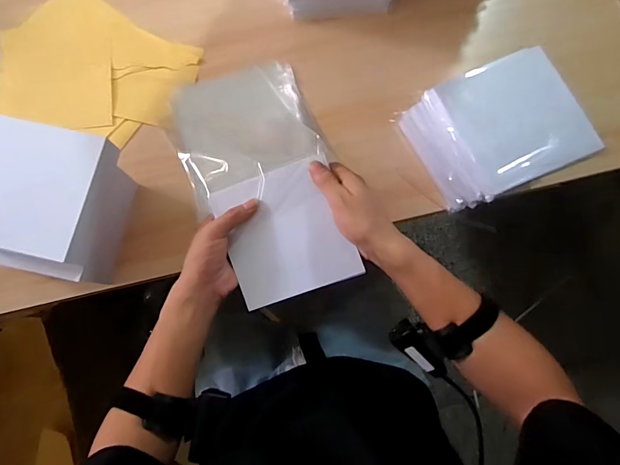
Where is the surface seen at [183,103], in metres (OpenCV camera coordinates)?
(-0.196, -0.199, 0.590)

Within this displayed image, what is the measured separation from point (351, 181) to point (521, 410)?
0.943 ft

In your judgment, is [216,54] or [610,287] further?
[610,287]

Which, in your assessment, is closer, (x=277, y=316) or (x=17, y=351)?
(x=277, y=316)

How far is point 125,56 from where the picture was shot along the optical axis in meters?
0.60

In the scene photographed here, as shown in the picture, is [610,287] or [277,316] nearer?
[277,316]

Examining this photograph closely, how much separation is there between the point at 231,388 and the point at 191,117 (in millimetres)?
422

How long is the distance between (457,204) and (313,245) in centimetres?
22.1

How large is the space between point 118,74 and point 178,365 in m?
0.46

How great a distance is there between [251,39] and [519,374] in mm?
577

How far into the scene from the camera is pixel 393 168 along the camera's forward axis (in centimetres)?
61.2

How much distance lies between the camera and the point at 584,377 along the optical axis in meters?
1.35

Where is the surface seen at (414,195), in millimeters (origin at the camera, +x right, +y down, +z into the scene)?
(153, -55, 596)

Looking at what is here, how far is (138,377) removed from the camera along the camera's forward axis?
414mm

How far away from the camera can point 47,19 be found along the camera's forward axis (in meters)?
0.60

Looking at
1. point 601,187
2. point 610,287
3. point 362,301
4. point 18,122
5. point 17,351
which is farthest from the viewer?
point 601,187

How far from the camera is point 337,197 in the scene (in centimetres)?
44.0

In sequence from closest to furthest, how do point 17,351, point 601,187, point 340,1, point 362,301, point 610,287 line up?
point 340,1 → point 362,301 → point 17,351 → point 610,287 → point 601,187

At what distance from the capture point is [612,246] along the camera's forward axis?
4.882ft

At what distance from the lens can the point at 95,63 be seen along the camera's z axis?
59.8 cm

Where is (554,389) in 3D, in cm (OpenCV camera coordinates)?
(23.2, 15.0, 39.8)

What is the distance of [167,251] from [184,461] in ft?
1.00

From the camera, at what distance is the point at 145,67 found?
60.2 centimetres
